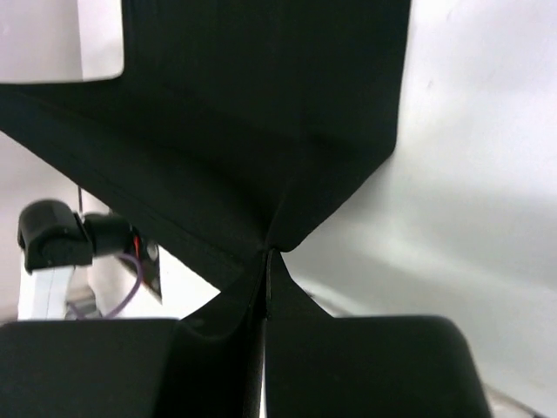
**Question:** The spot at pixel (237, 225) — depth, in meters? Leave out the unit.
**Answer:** 0.257

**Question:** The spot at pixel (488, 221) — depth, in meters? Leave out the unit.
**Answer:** 0.167

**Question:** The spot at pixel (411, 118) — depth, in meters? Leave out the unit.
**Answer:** 0.189

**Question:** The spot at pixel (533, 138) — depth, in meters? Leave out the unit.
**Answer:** 0.150

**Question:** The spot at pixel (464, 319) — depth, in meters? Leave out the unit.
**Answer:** 0.182

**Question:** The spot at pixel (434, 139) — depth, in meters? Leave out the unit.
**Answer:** 0.181

